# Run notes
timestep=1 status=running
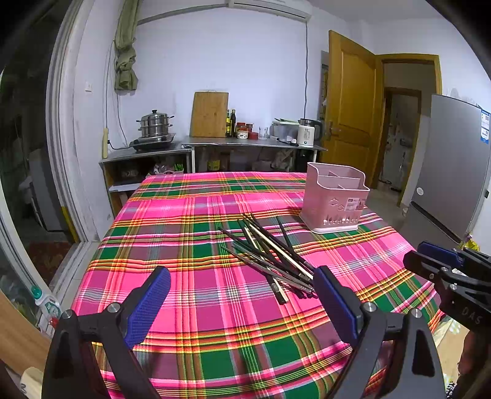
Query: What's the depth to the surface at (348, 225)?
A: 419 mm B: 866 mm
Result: A
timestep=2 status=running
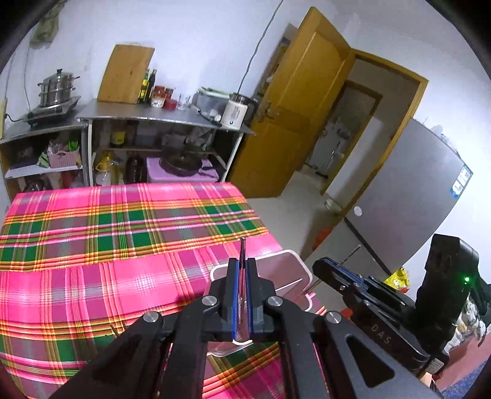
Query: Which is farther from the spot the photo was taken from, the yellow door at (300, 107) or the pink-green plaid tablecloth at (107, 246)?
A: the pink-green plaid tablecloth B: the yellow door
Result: B
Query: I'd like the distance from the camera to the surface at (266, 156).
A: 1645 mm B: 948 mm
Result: A
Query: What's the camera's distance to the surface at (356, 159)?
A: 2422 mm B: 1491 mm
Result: A
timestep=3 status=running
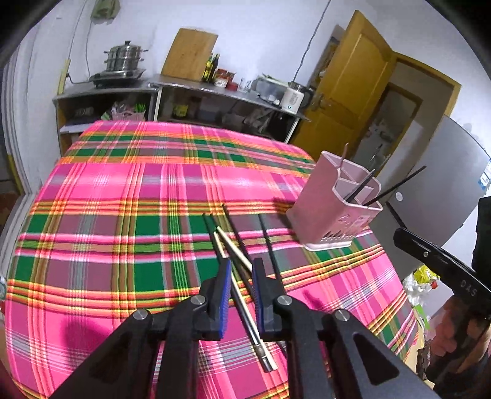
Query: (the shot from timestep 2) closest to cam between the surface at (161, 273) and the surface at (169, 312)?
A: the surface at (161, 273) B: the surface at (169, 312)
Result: B
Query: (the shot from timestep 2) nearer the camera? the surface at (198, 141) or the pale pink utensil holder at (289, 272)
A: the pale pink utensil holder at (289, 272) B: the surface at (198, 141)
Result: A
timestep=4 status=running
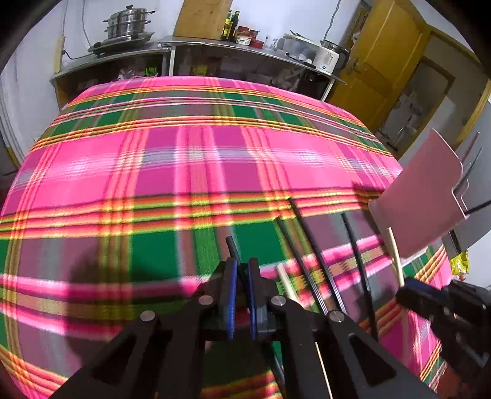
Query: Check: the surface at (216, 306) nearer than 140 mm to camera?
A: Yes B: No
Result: A
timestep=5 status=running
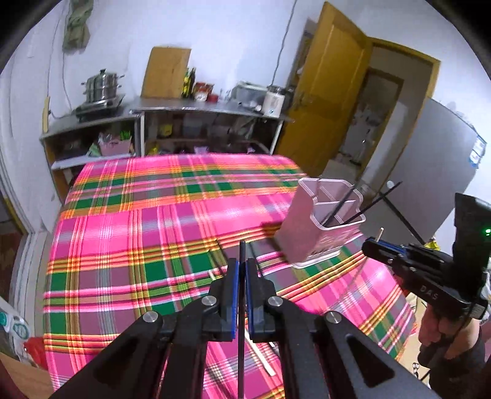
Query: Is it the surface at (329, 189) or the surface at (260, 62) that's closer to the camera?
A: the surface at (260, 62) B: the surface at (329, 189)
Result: B
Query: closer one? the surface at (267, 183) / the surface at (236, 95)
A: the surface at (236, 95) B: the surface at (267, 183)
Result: B
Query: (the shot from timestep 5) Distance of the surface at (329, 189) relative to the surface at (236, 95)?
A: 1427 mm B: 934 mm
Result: A
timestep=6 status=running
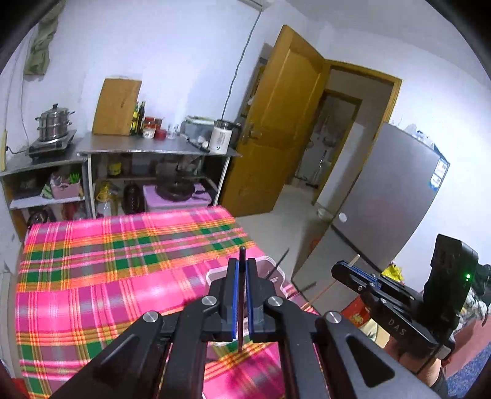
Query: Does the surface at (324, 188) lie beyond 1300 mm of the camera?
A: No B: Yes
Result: B
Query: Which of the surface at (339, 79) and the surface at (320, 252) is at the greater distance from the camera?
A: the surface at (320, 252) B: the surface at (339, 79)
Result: B
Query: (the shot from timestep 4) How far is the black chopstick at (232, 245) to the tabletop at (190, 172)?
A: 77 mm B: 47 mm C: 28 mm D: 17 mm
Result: A
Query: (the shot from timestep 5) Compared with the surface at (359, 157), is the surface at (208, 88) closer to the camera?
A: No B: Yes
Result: B
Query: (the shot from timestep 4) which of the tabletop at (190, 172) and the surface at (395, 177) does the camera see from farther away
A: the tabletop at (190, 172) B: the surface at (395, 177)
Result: B
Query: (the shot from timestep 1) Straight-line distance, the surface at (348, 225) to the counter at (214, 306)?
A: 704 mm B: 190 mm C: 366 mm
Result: C
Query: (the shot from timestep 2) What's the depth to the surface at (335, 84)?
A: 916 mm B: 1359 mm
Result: B
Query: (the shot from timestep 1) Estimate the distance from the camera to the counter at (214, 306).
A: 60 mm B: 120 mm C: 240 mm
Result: C
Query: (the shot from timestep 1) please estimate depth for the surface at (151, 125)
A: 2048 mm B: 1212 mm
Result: B
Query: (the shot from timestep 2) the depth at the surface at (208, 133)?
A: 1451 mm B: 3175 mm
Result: A
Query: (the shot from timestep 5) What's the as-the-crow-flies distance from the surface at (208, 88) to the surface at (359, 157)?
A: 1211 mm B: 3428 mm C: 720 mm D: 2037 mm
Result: B
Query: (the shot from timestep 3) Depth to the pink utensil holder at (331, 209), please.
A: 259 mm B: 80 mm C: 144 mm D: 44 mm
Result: A
